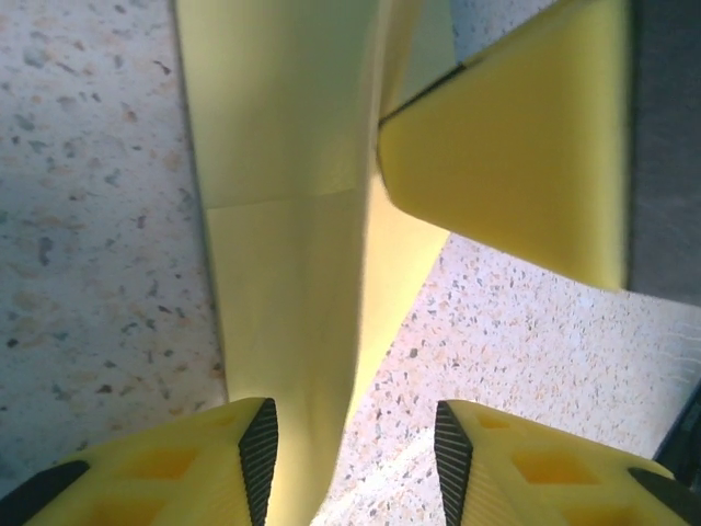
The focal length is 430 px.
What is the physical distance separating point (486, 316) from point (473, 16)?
0.366 feet

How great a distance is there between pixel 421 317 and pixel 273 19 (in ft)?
0.32

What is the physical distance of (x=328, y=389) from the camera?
4.74 inches

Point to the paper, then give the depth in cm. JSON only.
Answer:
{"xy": [286, 164], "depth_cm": 10.8}

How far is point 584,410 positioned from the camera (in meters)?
0.24

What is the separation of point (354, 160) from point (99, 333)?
0.08 meters

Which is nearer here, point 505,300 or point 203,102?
point 203,102

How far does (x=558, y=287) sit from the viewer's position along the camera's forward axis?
0.21 m

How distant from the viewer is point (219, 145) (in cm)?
9.6

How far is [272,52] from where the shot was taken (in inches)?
4.05

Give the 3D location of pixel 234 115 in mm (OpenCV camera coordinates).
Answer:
(-27, -34, 98)

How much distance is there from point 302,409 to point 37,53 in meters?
0.10

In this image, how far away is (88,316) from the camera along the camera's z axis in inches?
3.23

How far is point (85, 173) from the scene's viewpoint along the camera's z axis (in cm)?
8.0

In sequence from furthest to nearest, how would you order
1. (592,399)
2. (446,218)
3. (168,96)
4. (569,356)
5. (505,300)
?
(592,399)
(569,356)
(505,300)
(168,96)
(446,218)

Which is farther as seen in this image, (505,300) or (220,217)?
(505,300)

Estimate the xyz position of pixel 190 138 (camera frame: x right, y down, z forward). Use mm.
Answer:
(-35, -27, 92)

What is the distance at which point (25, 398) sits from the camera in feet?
0.25
